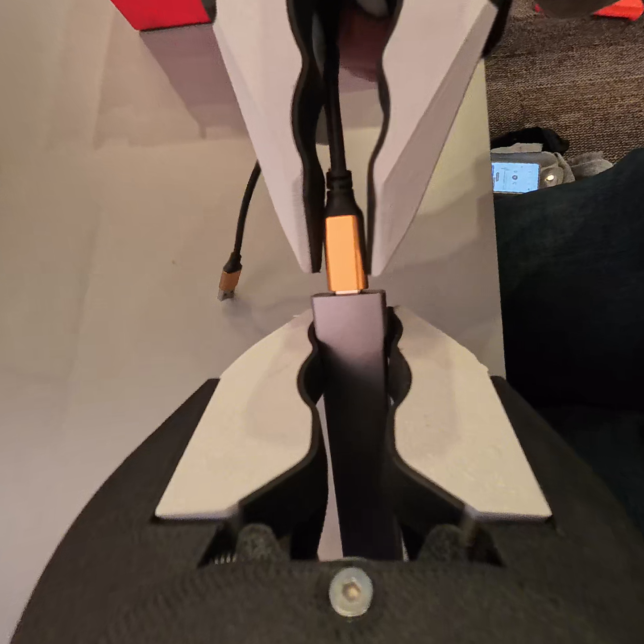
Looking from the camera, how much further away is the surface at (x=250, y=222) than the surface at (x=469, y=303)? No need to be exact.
Approx. 6 centimetres
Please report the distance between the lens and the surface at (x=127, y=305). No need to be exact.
Approx. 30 centimetres
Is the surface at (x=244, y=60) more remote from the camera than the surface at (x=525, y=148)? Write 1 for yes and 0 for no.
0
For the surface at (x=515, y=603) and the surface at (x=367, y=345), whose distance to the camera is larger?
The surface at (x=367, y=345)
